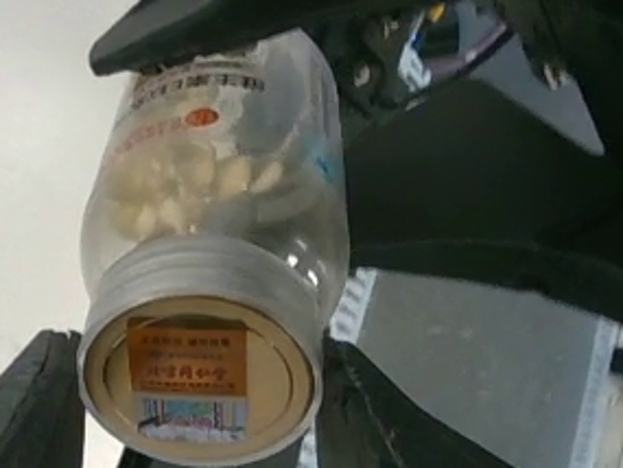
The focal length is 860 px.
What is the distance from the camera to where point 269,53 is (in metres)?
0.175

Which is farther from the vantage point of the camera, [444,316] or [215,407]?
[444,316]

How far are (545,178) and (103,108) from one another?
0.273 m

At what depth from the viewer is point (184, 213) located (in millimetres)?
148

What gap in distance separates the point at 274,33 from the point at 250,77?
1.4 centimetres

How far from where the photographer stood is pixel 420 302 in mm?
606

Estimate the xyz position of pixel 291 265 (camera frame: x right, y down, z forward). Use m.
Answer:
(-0.004, 0.005, 0.143)

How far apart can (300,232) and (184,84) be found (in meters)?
0.041

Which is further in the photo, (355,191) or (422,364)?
(422,364)

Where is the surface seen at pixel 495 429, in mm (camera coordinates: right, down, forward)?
(141, 153, 685)

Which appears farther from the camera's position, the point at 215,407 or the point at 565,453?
the point at 565,453

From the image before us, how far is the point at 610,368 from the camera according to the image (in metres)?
0.859

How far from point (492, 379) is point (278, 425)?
0.608 m

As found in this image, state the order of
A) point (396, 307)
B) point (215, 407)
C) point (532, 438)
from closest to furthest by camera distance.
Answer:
1. point (215, 407)
2. point (396, 307)
3. point (532, 438)

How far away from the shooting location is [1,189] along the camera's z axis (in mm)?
361

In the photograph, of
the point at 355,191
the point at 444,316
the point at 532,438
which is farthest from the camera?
the point at 532,438

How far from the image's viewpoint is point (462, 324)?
2.132 ft

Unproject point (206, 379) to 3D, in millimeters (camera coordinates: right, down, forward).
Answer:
(-16, 22, 131)

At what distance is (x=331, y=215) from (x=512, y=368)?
58.2 centimetres

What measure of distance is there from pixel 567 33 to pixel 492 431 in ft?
1.860

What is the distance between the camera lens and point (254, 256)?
137mm

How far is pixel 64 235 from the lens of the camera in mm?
386

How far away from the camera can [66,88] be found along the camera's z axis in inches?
15.29
